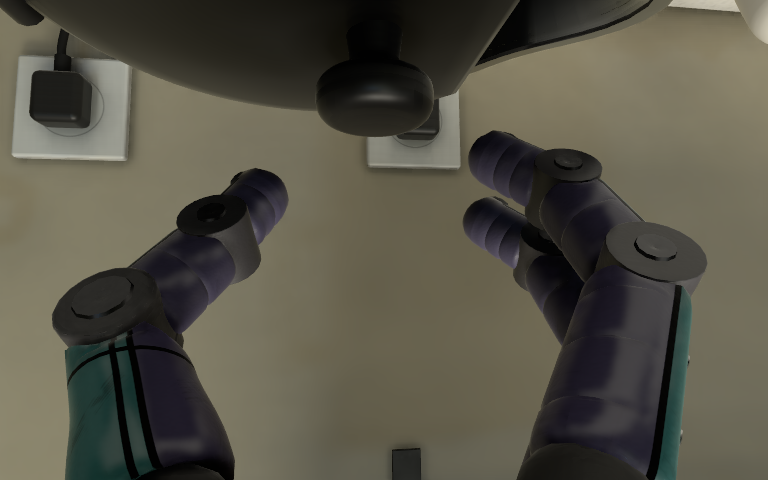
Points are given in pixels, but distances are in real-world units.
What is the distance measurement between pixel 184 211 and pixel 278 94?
0.058 meters

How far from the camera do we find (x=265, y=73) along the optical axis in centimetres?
11.1

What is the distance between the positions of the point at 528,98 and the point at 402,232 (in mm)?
177

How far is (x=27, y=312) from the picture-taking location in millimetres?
354

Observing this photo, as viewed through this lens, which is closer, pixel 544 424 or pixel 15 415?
pixel 544 424

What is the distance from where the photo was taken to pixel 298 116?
1.306ft

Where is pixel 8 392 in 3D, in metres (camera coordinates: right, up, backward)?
(-0.286, -0.116, -0.347)

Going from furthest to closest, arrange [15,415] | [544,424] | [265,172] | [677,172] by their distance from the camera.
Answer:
[677,172] → [15,415] → [265,172] → [544,424]

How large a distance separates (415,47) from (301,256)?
11.83 inches

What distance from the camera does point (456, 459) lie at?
1.268 feet

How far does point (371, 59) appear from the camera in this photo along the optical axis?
0.270ft

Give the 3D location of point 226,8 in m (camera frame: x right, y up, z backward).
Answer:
(-0.029, 0.043, -0.085)

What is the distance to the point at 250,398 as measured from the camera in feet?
1.212

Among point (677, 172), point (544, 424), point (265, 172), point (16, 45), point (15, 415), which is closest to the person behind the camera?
point (544, 424)

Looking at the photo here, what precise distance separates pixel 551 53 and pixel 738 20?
0.696 feet

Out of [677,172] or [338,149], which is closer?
[338,149]

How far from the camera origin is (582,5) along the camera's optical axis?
0.378 ft

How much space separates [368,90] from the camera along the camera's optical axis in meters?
0.082

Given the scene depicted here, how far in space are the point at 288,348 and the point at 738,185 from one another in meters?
0.458

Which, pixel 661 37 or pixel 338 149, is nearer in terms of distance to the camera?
pixel 338 149

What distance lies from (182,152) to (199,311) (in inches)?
13.73

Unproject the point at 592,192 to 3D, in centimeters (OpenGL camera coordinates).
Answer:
(3.1, 0.7, -6.7)

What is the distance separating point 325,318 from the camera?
0.384 meters
